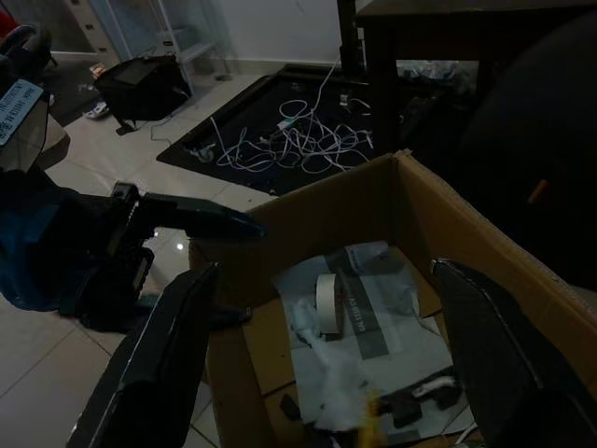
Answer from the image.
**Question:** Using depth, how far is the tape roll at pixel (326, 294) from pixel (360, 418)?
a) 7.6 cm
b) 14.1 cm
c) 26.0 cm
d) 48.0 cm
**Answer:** b) 14.1 cm

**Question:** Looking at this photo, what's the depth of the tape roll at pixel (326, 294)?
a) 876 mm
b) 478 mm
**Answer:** b) 478 mm

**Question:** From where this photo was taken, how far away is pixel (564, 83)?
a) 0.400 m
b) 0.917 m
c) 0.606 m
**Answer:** a) 0.400 m

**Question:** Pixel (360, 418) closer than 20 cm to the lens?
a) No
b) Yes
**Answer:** a) No

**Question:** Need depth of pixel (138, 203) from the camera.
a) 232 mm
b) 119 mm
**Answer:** a) 232 mm

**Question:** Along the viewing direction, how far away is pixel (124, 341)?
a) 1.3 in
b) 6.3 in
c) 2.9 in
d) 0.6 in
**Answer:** c) 2.9 in

